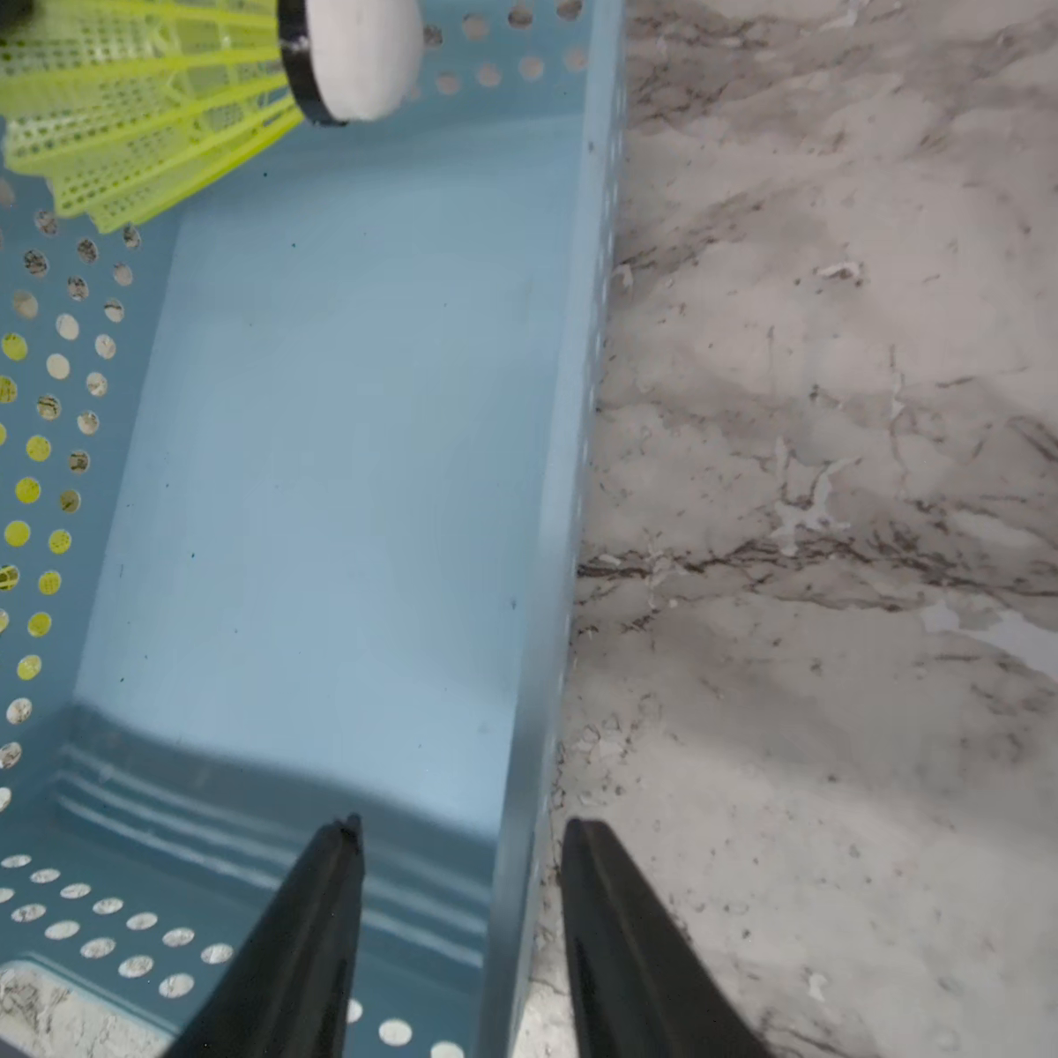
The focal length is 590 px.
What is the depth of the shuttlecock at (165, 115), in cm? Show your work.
Actual span ≈ 6.9 cm
Opposite edges: (3, 115), (385, 115)
Span in pixels = 385 - 3 = 382 px
Depth = focal length × actual span / span in pixels = 590 × 6.9 / 382 = 10.7 cm
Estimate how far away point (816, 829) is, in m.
0.151
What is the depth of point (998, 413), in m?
0.153
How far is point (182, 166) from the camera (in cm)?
12.2
